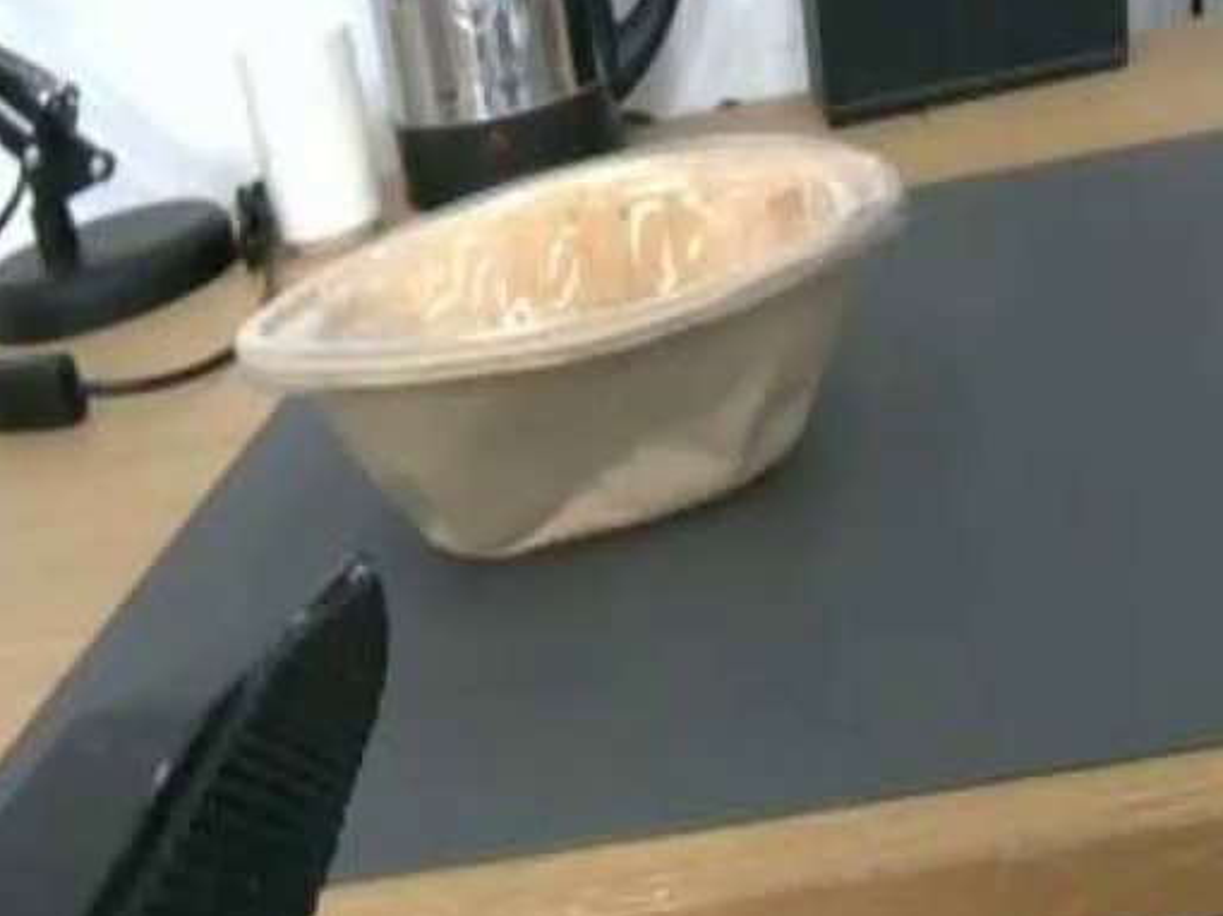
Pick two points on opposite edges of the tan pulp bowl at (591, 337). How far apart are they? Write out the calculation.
Physical size ≈ 12.4 cm
Opposite edges: (538, 176), (652, 517)
Size in pixels = √((652 − 538)² + (517 − 176)²) = 360 px
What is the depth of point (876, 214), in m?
0.34
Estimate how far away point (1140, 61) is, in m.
0.74
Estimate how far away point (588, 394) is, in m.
0.32
